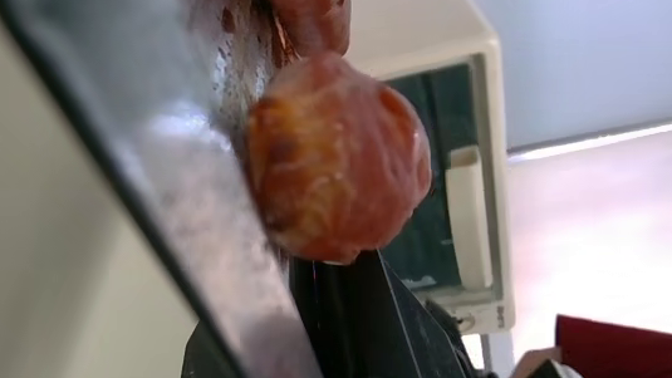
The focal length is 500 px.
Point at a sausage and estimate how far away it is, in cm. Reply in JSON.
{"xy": [349, 191], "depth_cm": 5.9}
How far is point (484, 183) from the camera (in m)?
0.40
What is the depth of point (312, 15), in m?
0.09
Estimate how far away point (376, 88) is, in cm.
6.6
